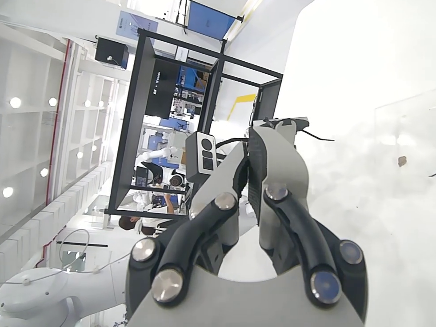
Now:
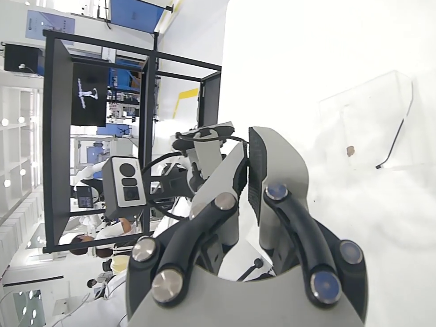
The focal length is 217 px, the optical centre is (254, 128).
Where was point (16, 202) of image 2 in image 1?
[84, 172]
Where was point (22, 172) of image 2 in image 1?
[93, 148]
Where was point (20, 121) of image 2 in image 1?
[99, 104]
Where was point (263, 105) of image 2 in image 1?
[318, 111]
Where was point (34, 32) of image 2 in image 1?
[123, 30]
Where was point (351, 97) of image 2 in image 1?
[409, 109]
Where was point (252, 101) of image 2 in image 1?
[308, 106]
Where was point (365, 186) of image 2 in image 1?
[413, 197]
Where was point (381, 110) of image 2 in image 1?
out of view
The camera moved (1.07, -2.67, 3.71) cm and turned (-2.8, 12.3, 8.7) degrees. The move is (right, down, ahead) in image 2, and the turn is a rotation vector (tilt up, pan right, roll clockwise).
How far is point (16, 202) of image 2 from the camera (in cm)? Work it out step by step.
Match in image 1: (84, 172)
Lens distortion: too large to triangulate
Depth by eye ≈ 373.3 cm
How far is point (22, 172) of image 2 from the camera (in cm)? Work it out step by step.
Match in image 1: (93, 148)
Lens distortion: too large to triangulate
Depth by eye ≈ 390.9 cm
